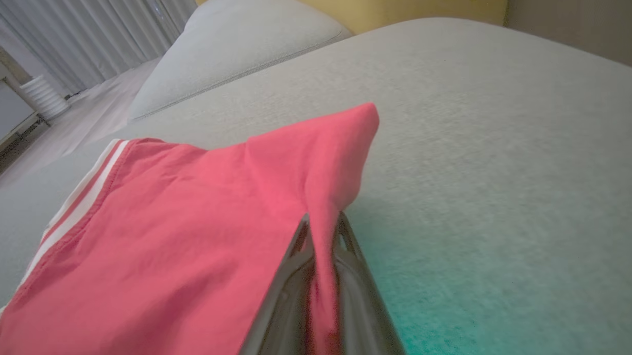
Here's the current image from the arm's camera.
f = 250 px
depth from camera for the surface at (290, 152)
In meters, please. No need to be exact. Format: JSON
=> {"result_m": 0.12}
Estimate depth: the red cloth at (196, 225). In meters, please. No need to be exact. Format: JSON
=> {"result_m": 0.13}
